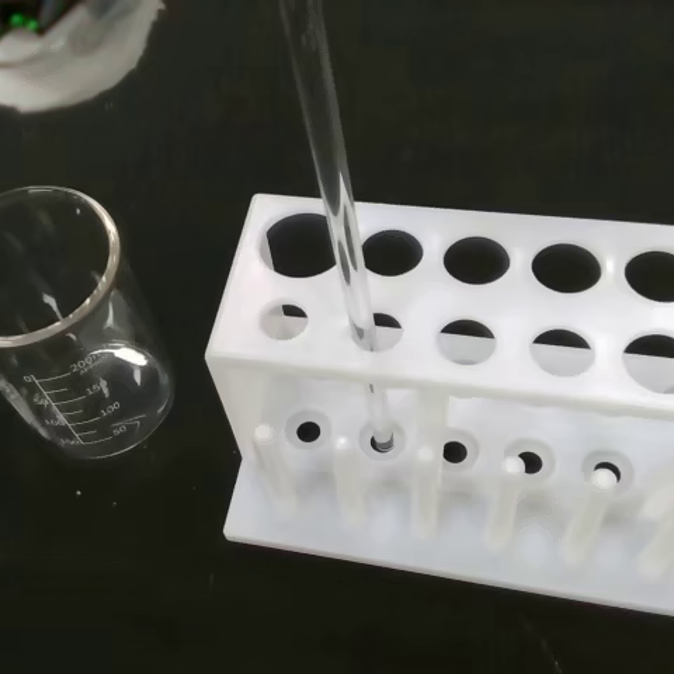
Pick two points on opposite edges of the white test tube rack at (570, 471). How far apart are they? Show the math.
True size ≈ 13.1 cm
Edge pixels: (466, 579), (494, 214)
Apparent size = √((494 − 466)² + (579 − 214)²) = 366 px
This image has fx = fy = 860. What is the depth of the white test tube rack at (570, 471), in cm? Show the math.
Depth = focal length × true size / apparent size = 860 × 13.1 / 366 = 30.8 cm
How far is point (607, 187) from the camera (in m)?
0.402
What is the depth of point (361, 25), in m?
0.483
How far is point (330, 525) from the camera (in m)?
0.326
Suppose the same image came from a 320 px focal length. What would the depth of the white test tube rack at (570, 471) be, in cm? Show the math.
Depth = focal length × true size / apparent size = 320 × 13.1 / 366 = 11.5 cm
